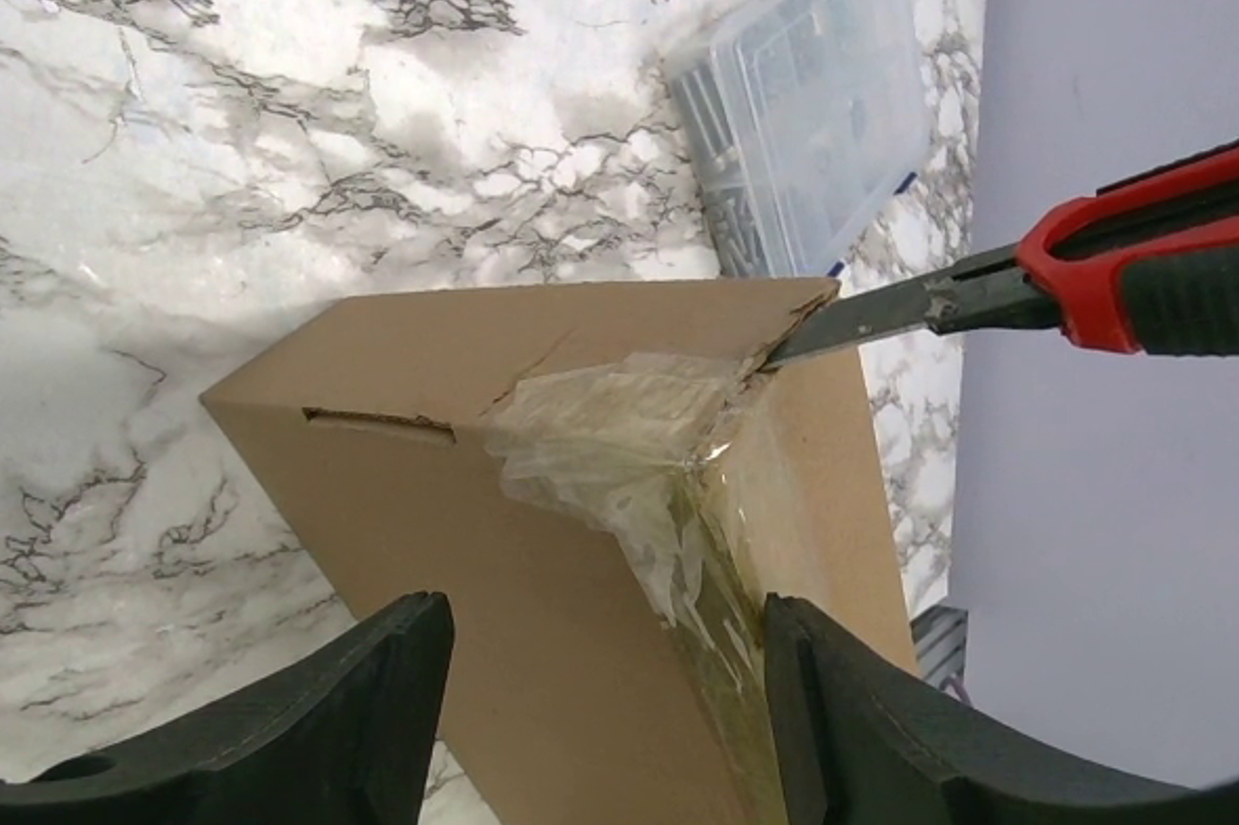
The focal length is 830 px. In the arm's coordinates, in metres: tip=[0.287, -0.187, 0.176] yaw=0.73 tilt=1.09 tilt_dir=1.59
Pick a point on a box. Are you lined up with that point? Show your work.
Box: pixel (584, 731)
Spot straight below the gripper: (200, 526)
Error right in the picture ≈ 0.052 m
Error up in the picture ≈ -0.053 m
Picture right, in the arm's axes = (cos(yaw), sin(yaw)) = (cos(0.73), sin(0.73)) = (0.745, 0.667)
Picture up, in the arm's axes = (-sin(yaw), cos(yaw)) = (-0.667, 0.745)
Move = error right · picture right + error up · picture up = 0.052 · (0.745, 0.667) + (-0.053) · (-0.667, 0.745) = (0.074, -0.005) m
Goal = tip + move = (0.287, -0.187) + (0.074, -0.005) = (0.361, -0.192) m
Distance to move = √(0.074² + (-0.005)²) = 0.074 m
Lined up (within 0.02 m)? 0.074 ≥ 0.02, so no
